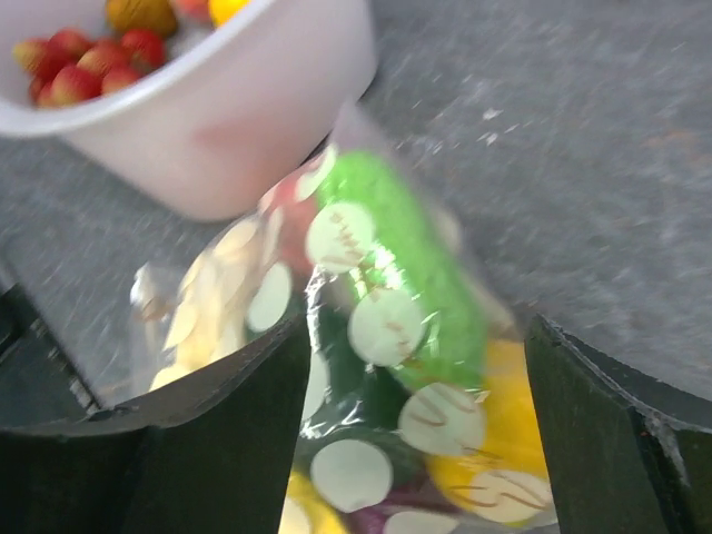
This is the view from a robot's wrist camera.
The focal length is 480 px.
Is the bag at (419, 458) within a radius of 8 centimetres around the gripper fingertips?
Yes
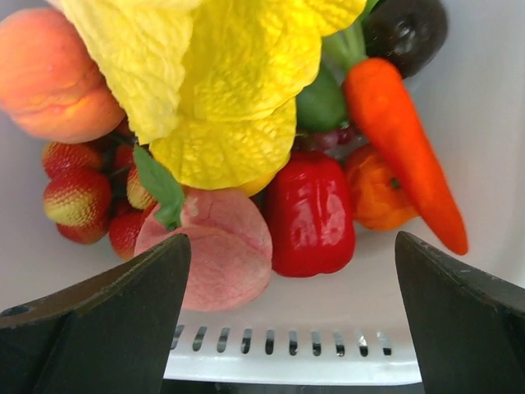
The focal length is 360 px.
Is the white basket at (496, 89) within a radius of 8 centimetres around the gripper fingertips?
No
